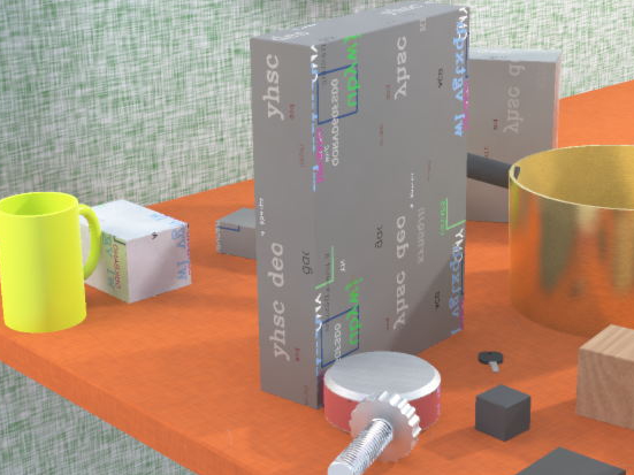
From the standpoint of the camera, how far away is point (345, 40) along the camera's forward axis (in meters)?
0.981

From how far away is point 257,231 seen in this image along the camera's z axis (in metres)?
1.033

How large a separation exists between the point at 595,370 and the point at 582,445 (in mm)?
58

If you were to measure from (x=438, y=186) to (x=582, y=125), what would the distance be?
763mm

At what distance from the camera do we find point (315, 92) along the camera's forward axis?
967 millimetres

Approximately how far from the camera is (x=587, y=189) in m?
1.310

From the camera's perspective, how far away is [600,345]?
1.013 m

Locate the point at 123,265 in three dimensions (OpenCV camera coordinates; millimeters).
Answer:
(-171, 24, 1243)

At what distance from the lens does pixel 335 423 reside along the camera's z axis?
1.007 m

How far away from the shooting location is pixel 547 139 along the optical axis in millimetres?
1411

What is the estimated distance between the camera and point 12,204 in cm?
121.2

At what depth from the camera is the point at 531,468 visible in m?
0.905

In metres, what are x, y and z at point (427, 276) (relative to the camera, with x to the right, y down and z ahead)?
(0.089, 0.031, 1.124)

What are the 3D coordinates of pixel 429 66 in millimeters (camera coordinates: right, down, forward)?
(86, -131, 1068)
